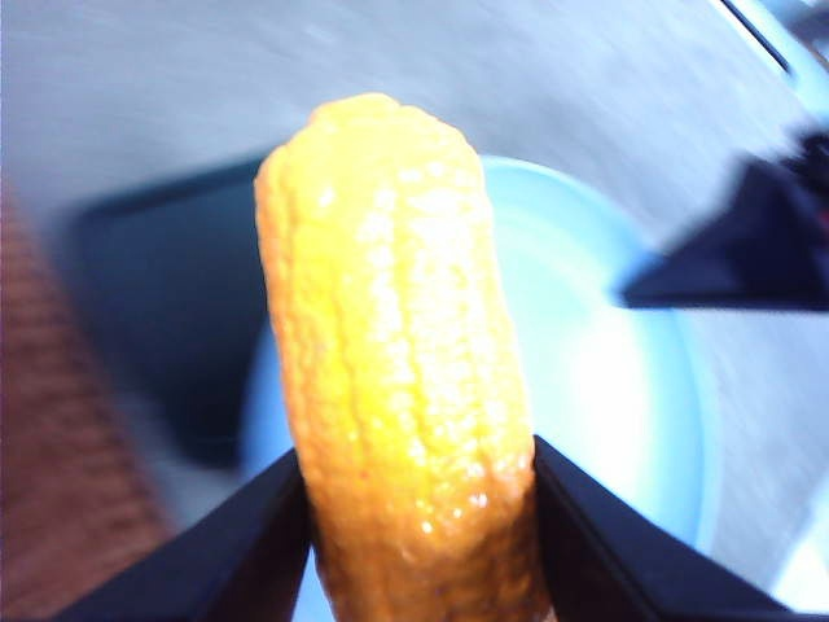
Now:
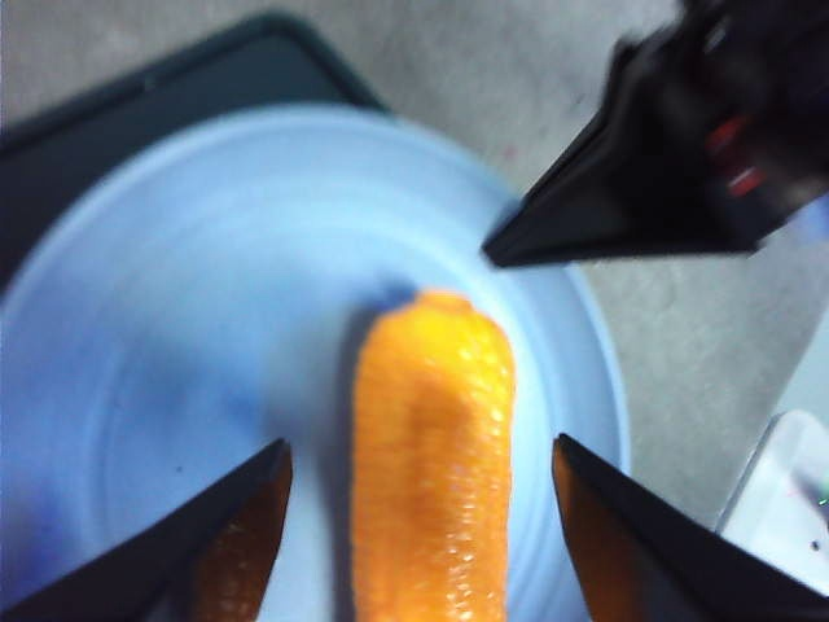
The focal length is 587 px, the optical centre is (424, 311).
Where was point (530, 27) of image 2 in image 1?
[615, 145]
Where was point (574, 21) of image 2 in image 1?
[652, 145]
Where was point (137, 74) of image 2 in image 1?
hidden
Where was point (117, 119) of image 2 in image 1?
hidden
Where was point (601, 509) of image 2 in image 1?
on the gripper
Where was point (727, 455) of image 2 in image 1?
[768, 543]
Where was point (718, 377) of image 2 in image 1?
[763, 471]
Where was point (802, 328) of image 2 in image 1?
out of view
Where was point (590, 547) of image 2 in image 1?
on the gripper
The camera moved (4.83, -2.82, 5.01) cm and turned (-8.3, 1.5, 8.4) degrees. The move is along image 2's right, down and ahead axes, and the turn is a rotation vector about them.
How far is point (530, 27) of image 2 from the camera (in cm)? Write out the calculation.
In image 1: (615, 145)
Lens distortion: small
Without the rotation = (615, 145) rotated by (8.3, -1.5, -8.4) degrees = (575, 24)
Disparity in x = 575 - 530 = 45 px
Pixels from centre = 575 - 424 = 151 px
Depth = (focal length * move right - pixels from centre * move ahead) / disparity = (587 * 4.83 - 151 * 5.01) / 45 = (2835.21 - 756.51) / 45 = 2078.7 / 45 = 46.2 cm
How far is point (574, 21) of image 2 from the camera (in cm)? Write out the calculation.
In image 1: (652, 145)
Lens distortion: small
Without the rotation = (652, 145) rotated by (8.3, -1.5, -8.4) degrees = (613, 18)
Disparity in x = 613 - 574 = 39 px
Pixels from centre = 613 - 424 = 189 px
Depth = (focal length * move right - pixels from centre * move ahead) / disparity = (587 * 4.83 - 189 * 5.01) / 39 = (2835.21 - 946.89) / 39 = 1888.32 / 39 = 48.4 cm
